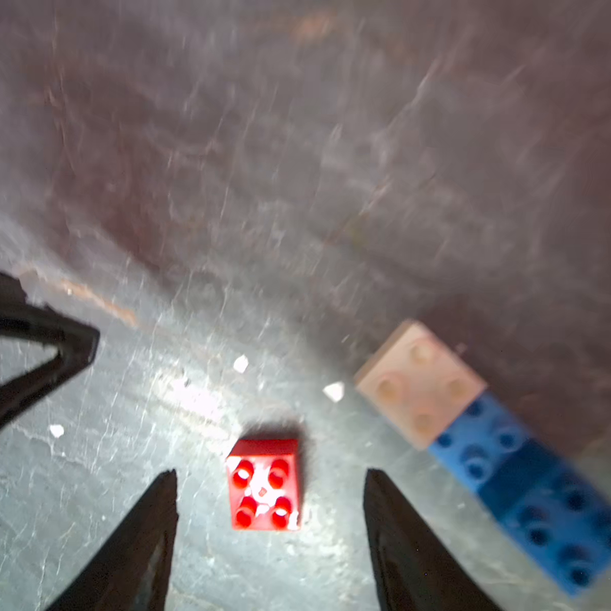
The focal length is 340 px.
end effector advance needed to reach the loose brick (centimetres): 4.2
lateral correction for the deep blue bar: right
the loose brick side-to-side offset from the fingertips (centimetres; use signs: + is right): -0.2
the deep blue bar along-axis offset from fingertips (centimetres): 1.8
